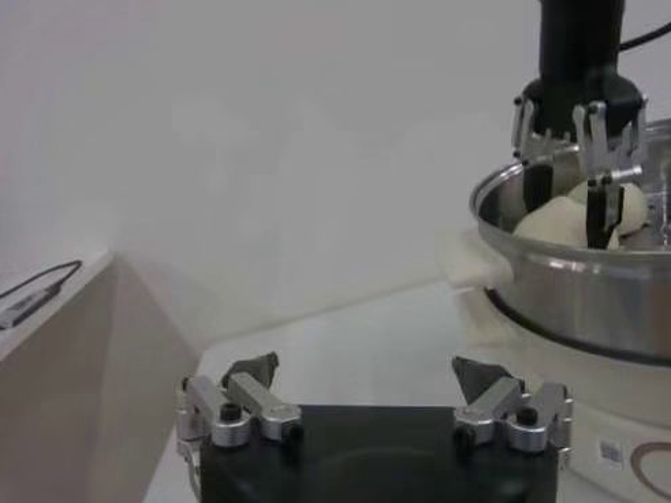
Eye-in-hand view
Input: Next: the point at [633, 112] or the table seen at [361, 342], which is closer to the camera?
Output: The point at [633, 112].
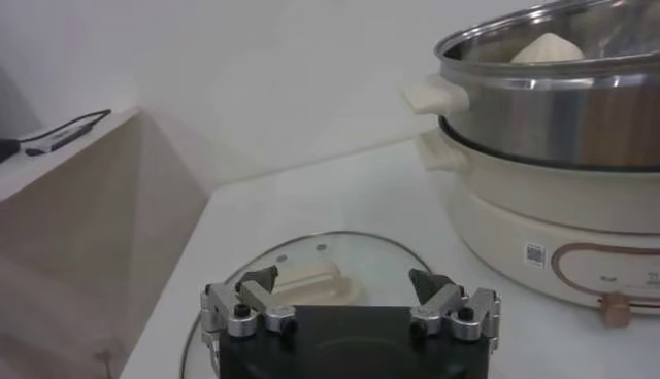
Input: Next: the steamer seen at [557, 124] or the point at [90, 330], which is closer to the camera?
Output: The steamer seen at [557, 124].
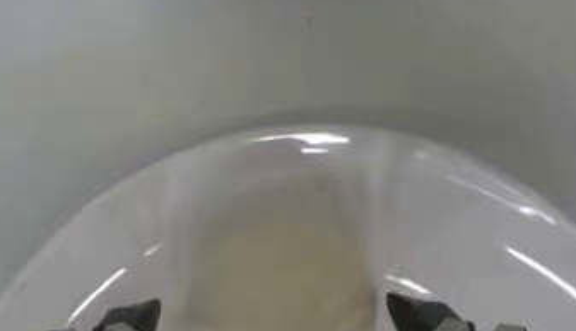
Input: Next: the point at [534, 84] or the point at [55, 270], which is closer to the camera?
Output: The point at [55, 270].
